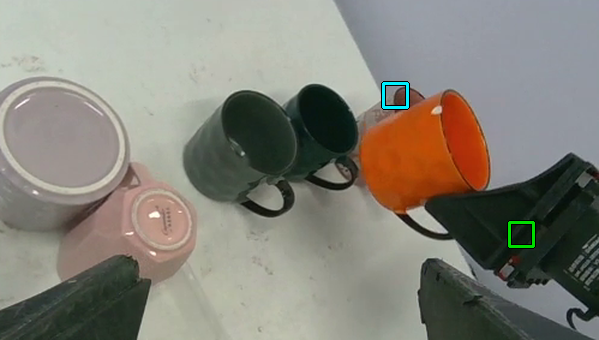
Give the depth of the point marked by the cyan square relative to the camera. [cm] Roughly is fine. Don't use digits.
sixty-three centimetres
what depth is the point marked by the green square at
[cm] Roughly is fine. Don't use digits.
thirty-six centimetres
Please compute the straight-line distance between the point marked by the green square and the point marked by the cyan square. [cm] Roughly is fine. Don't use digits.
thirty centimetres
